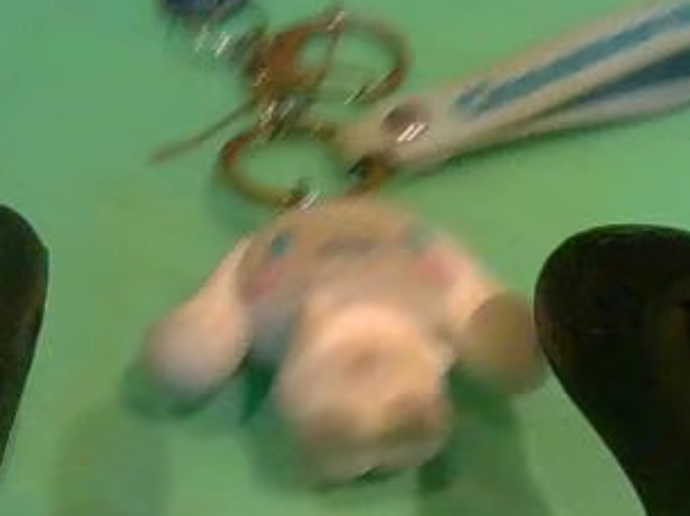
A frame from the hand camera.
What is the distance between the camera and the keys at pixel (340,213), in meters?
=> 0.138
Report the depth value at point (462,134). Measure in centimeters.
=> 16.5
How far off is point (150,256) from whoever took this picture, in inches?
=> 6.1
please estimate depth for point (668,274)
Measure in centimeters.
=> 8.7
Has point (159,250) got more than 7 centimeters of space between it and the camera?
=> yes
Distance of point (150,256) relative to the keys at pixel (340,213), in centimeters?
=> 3.7
